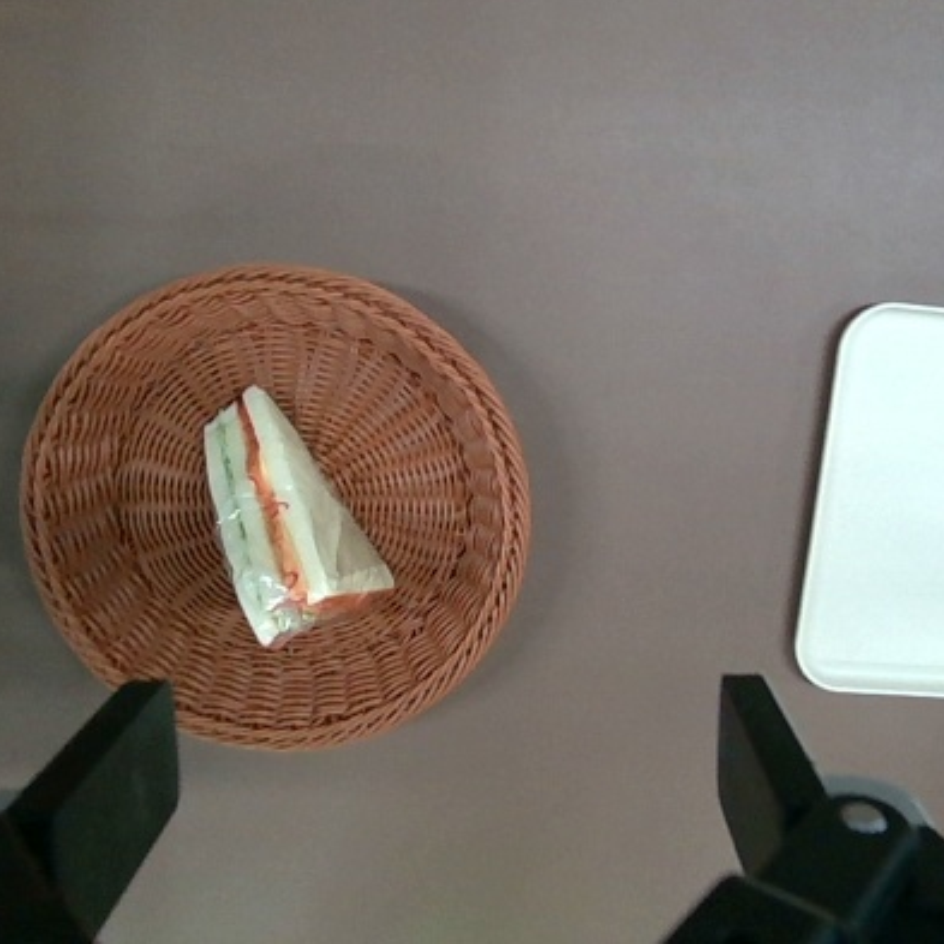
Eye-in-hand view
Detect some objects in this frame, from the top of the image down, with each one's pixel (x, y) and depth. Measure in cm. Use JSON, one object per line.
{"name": "wrapped sandwich", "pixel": [299, 558], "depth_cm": 48.6}
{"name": "brown wicker basket", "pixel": [126, 560], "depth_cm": 57.8}

